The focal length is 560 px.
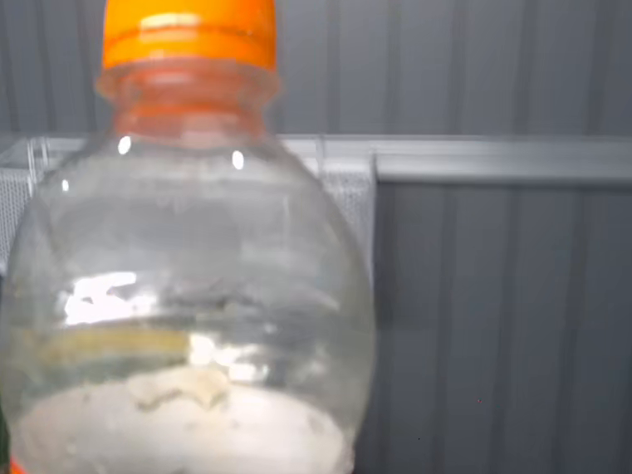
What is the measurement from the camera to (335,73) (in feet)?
1.87

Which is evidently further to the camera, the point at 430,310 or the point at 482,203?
the point at 430,310

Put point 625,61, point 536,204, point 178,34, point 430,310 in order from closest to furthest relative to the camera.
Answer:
point 178,34 < point 625,61 < point 536,204 < point 430,310

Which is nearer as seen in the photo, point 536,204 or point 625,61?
point 625,61

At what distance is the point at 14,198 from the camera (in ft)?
1.71

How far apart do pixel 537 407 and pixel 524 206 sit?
0.667 feet

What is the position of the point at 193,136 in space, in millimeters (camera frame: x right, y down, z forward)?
(-19, -15, 84)

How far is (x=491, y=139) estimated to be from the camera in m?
0.58

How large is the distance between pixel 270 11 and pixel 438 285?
1.826 feet

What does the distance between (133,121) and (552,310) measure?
60.2 centimetres

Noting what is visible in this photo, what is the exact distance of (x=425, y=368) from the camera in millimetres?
665

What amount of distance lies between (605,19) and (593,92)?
5.8 centimetres

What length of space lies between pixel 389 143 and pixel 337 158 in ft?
0.17

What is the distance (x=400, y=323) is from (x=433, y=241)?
95 millimetres

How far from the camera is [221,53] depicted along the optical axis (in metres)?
0.09

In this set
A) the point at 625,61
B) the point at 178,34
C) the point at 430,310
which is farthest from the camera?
the point at 430,310

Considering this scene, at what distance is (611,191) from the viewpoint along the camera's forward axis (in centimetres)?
58.3

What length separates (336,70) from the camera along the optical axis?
56.9 centimetres

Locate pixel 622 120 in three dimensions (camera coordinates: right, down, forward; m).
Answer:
(0.258, -0.099, 0.562)

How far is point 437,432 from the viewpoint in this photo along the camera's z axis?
689 mm

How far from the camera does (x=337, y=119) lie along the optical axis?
1.922 feet

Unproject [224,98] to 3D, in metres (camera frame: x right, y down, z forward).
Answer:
(-0.015, -0.021, 0.089)
